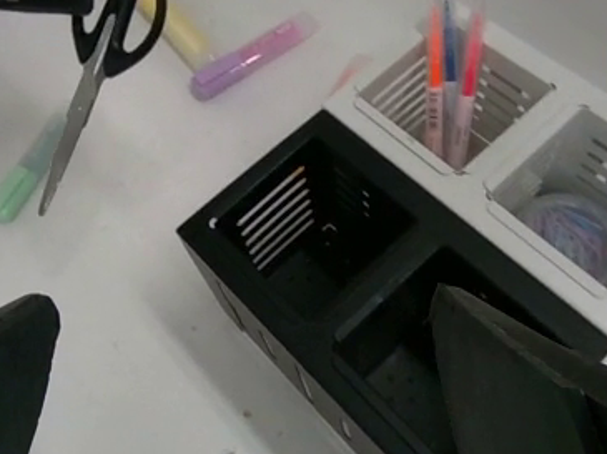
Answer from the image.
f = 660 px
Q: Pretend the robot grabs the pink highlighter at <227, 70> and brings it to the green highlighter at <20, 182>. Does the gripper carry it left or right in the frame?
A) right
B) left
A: B
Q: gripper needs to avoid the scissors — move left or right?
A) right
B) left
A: A
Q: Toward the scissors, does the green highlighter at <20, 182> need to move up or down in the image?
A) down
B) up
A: B
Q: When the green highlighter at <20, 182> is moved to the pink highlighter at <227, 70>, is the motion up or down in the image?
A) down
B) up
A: B
